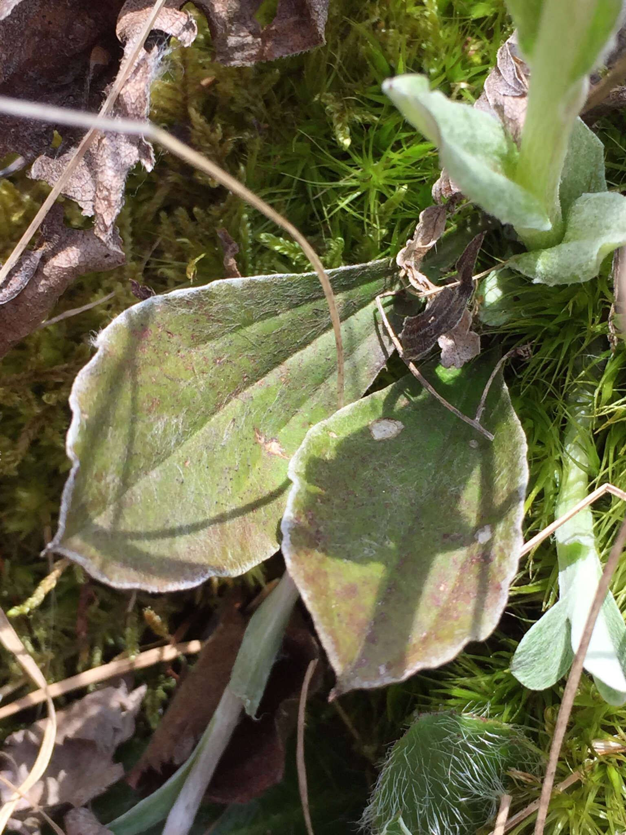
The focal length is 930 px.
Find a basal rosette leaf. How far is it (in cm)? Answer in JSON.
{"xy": [206, 422], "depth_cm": 10.2}
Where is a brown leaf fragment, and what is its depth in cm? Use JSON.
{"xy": [251, 734], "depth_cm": 11.4}
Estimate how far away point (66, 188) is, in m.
0.103
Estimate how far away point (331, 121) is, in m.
0.112
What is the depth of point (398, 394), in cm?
10.8
